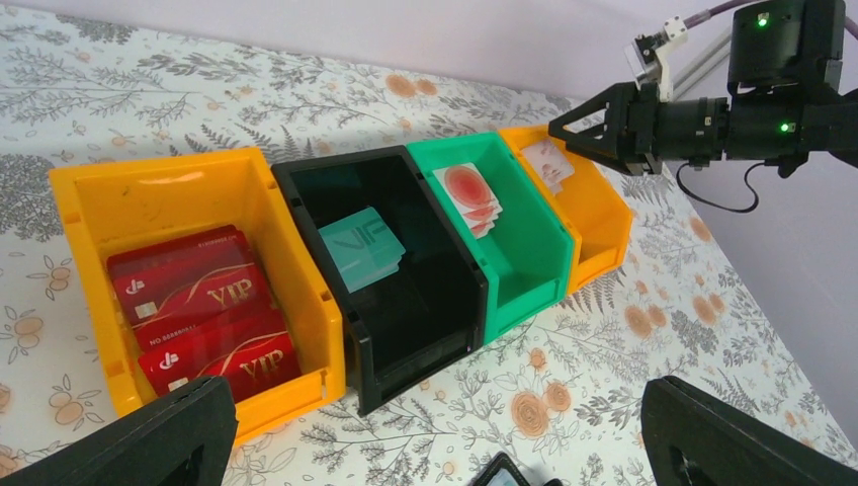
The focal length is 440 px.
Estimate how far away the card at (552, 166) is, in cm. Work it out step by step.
True size ≈ 5.3 cm
Edge pixels: (535, 144), (562, 179)
Size in pixels = √((562 − 535)² + (179 − 144)²) = 44 px
Depth = focal length × true size ÷ size in pixels = 440 × 5.3 ÷ 44 = 53.0 cm
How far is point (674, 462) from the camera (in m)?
0.083
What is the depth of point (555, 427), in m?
0.396
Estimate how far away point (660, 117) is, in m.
0.396
